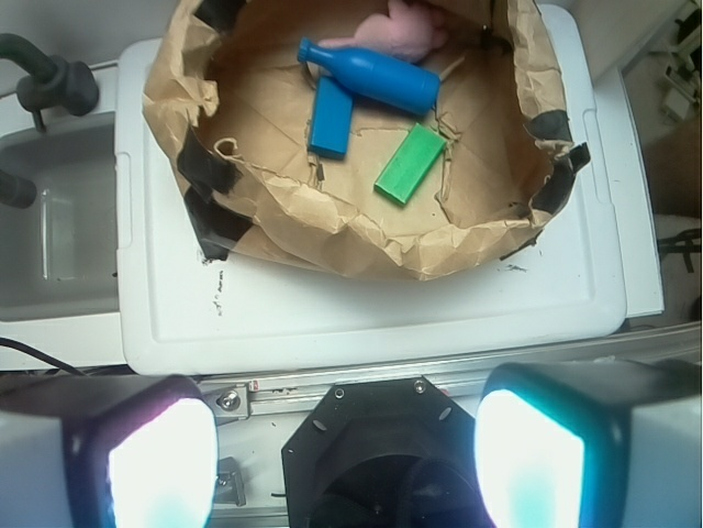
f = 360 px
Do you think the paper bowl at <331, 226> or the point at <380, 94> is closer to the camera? paper bowl at <331, 226>
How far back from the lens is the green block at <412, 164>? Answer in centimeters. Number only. 28.7
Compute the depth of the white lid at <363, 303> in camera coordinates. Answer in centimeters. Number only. 28.3
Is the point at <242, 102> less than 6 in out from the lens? nope
